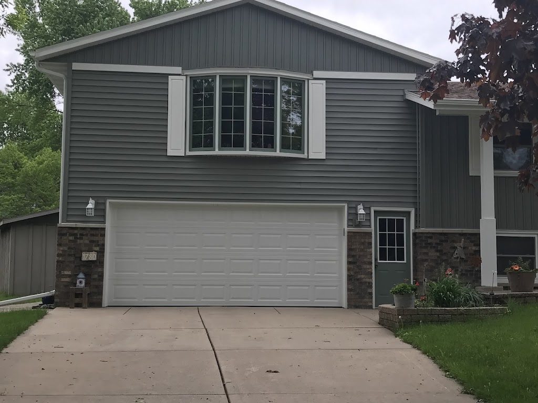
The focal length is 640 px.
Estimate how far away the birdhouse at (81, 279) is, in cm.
1253.9
